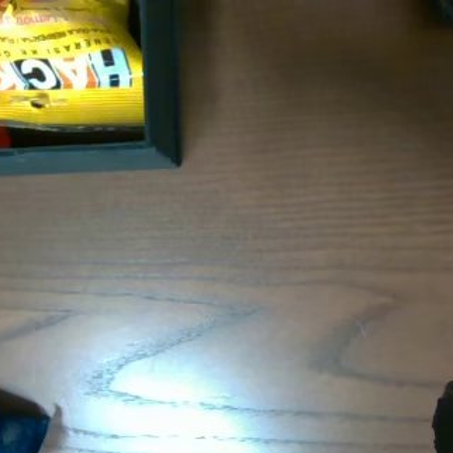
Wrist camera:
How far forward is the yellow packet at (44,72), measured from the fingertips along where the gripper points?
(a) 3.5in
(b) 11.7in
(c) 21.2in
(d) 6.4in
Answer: d
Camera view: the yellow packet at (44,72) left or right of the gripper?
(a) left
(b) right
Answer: a
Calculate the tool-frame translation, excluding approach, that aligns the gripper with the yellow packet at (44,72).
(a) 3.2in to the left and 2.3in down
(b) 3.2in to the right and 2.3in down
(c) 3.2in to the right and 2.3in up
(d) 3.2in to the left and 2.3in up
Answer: d
